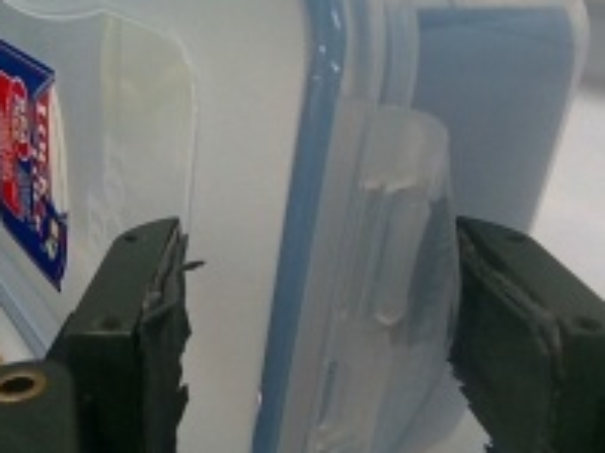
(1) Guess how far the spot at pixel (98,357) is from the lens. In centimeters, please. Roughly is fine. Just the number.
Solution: 7
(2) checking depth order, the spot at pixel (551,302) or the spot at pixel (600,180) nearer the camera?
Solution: spot at pixel (551,302)
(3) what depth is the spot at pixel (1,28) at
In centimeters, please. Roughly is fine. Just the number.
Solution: 19
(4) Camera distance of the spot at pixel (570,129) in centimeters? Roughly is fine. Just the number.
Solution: 25
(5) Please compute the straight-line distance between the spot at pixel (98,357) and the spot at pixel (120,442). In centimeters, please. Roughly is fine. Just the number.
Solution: 1
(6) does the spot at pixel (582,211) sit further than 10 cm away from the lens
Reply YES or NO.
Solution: YES
